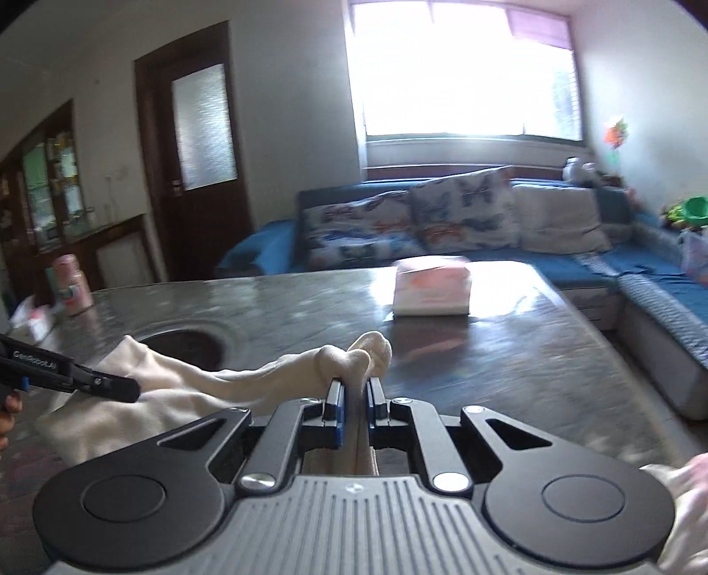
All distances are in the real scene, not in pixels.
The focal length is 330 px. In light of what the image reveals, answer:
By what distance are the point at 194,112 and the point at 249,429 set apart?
279.9cm

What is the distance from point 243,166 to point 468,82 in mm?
1945

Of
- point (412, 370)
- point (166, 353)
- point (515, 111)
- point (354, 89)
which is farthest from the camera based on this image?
point (515, 111)

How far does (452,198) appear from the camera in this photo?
1712 millimetres

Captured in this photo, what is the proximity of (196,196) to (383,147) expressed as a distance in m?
1.503

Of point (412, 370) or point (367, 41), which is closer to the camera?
point (412, 370)

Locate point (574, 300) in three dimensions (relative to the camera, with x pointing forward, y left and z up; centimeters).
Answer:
(129.7, -103.2, 2.9)

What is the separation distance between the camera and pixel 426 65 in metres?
2.133

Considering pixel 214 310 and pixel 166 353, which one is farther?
pixel 214 310

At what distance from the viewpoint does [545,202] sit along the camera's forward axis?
1.627m

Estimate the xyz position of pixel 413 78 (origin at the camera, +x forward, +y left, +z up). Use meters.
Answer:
(2.198, -0.488, 1.876)

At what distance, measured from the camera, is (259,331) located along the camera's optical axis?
17.87 inches

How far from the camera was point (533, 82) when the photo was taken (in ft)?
6.745

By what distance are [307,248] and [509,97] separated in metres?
2.191

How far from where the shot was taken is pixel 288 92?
68.01 inches

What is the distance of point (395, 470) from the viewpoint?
0.218m

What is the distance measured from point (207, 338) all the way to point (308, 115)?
6.008 feet

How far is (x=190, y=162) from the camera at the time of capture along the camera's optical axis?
2.229m

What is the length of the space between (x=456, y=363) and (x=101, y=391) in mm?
338

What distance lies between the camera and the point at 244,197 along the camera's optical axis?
204.5cm

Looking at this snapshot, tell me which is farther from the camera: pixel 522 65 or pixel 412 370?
pixel 522 65

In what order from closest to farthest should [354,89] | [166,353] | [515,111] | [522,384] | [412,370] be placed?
[522,384]
[412,370]
[166,353]
[354,89]
[515,111]

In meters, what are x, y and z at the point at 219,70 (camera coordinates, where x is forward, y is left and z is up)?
(1.881, 1.031, 1.810)
